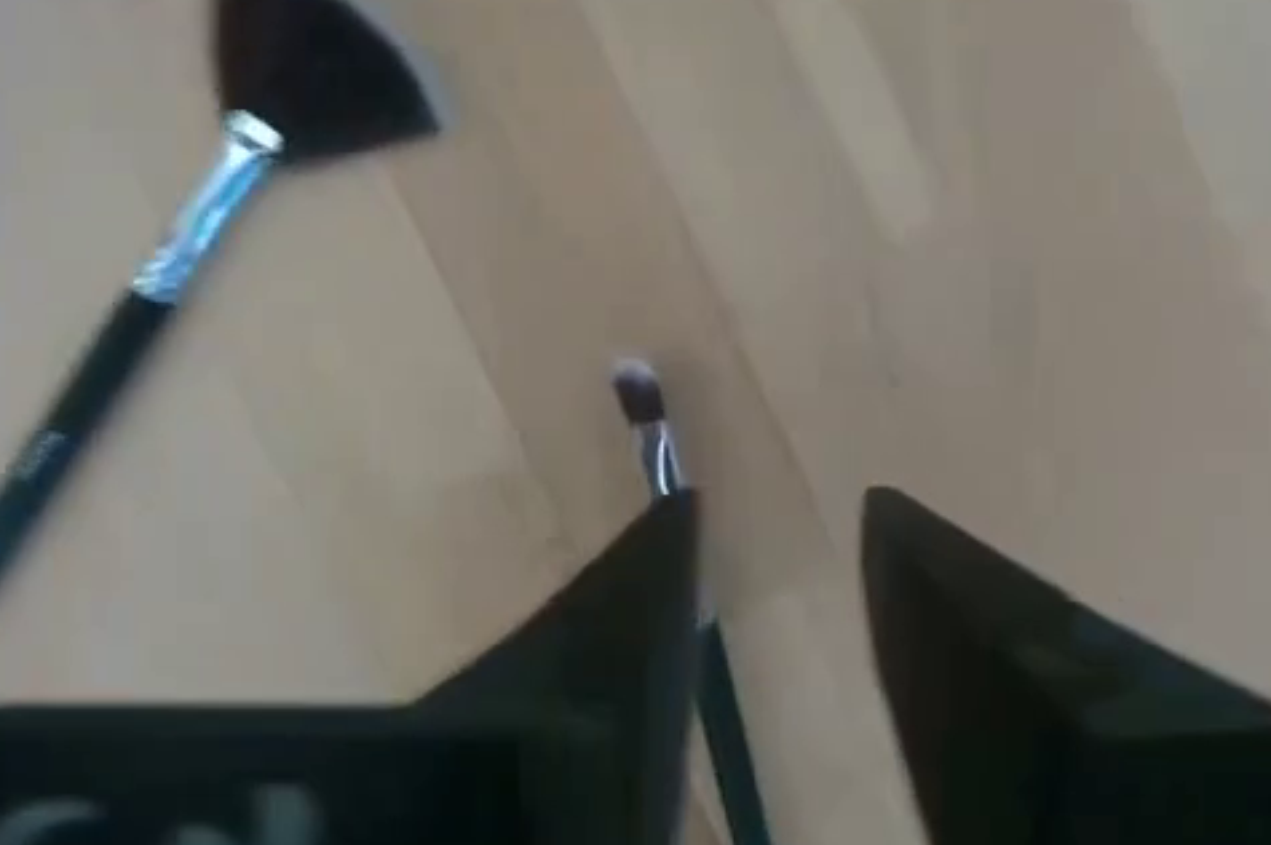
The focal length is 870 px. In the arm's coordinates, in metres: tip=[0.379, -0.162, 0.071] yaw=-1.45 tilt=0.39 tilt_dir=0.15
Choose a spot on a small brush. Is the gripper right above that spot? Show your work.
Small brush: at (648, 439)
Where the gripper would land: (746, 500)
Offset right in the image: about -0.020 m
Offset up in the image: about 0.012 m
Image right, in the arm's axes = (cos(yaw), sin(yaw)) = (cos(-1.45), sin(-1.45)) = (0.121, -0.993)
Image up, in the arm's axes = (-sin(yaw), cos(yaw)) = (0.993, 0.121)
Move = offset right * image right + offset up * image up = -0.020 * (0.121, -0.993) + 0.012 * (0.993, 0.121) = (0.009, 0.021) m
New position = tip + move = (0.379, -0.162) + (0.009, 0.021) = (0.388, -0.141) m
Length of the move = sqrt(0.009^2 + 0.021^2) = 0.023 m
Lined up (within 0.02 m)? 0.023 >= 0.02, so no
